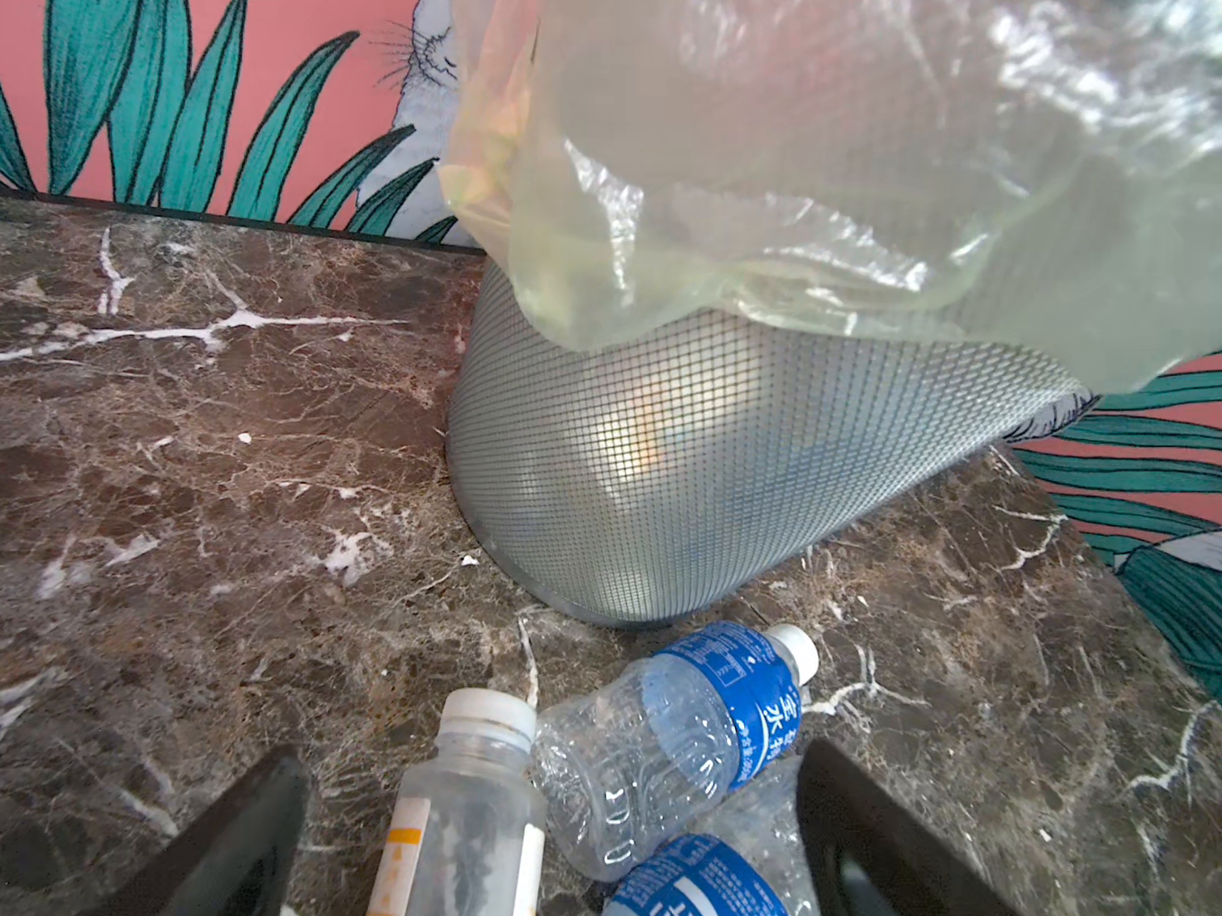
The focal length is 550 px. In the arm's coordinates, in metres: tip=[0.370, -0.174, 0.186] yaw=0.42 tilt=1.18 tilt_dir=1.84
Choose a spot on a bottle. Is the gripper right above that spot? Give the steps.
Bottle: pixel (451, 906)
Spot straight below the gripper: (419, 856)
Offset right in the picture ~ 0.012 m
Offset up in the picture ~ -0.013 m
Picture right, in the arm's axes = (cos(yaw), sin(yaw)) = (cos(0.42), sin(0.42)) = (0.913, 0.408)
Picture up, in the arm's axes = (-sin(yaw), cos(yaw)) = (-0.408, 0.913)
Move = offset right * picture right + offset up * picture up = 0.012 * (0.913, 0.408) + (-0.013) * (-0.408, 0.913) = (0.016, -0.007) m
New position = tip + move = (0.370, -0.174) + (0.016, -0.007) = (0.386, -0.181) m
Distance to move = sqrt(0.016**2 + (-0.007)**2) = 0.017 m
Lined up (within 0.02 m)? 0.017 < 0.02, so yes
